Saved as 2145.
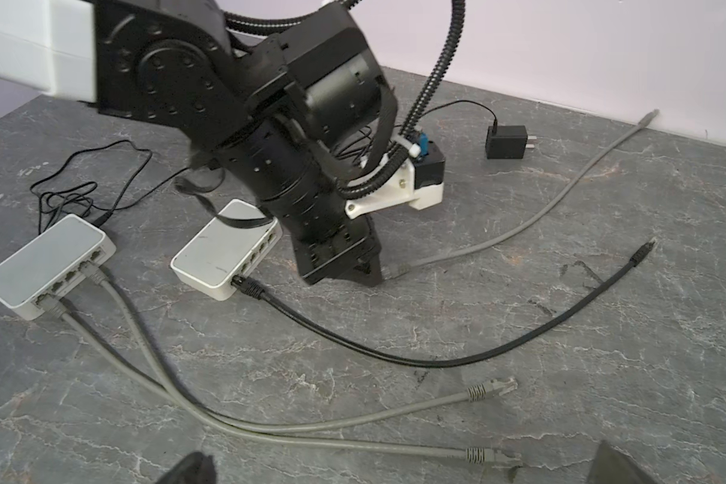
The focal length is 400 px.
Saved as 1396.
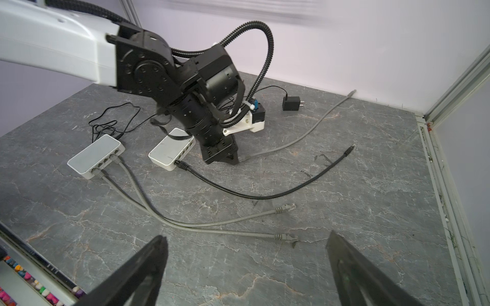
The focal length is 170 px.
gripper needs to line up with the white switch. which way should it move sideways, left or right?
left
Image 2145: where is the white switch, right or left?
left
